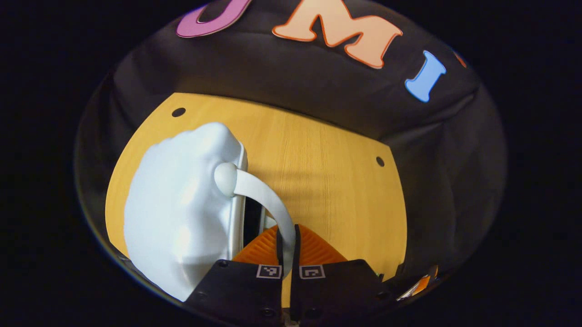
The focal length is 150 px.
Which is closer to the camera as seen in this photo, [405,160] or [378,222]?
[378,222]

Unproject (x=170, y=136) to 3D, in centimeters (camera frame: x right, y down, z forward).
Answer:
(-33.1, -9.1, 29.1)

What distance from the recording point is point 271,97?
41.0 cm

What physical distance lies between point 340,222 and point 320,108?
387 mm

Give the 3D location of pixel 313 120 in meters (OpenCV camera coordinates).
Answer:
(0.075, -0.175, 0.462)

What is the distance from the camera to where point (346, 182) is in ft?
1.236

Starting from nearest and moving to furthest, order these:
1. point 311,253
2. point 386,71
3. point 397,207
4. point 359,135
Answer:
point 311,253 < point 386,71 < point 397,207 < point 359,135

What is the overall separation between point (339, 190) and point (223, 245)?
1.048ft

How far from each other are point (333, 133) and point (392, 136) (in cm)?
26.2

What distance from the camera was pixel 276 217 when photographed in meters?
0.116

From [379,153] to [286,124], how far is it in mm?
378

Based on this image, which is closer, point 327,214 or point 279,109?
point 327,214

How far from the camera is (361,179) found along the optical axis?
1.311 feet

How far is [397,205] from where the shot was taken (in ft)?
1.325

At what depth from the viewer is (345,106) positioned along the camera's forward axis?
0.411 meters

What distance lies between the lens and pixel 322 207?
1.055 feet

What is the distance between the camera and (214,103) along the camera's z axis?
0.388 meters

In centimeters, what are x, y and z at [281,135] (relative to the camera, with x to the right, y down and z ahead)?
(-2.6, -9.5, 39.2)

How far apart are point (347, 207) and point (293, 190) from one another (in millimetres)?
153

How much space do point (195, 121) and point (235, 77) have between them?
0.190 m

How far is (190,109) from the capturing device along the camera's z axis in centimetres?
35.2

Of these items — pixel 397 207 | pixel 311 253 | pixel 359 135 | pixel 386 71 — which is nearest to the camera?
pixel 311 253
